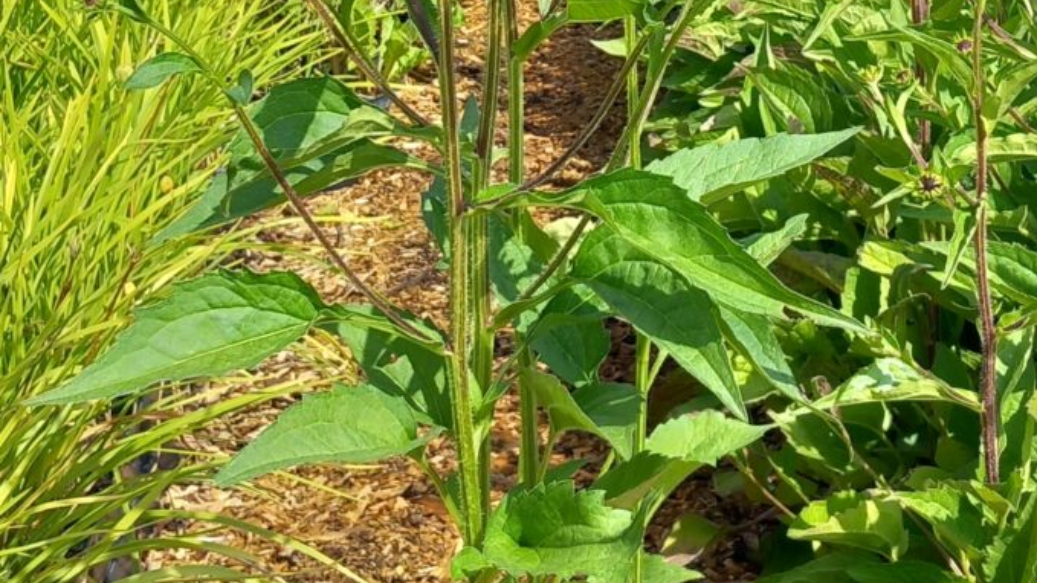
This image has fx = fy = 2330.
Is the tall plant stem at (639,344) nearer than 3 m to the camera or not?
Yep

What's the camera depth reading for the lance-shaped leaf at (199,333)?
1.05 m

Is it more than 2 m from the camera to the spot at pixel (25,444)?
Nope

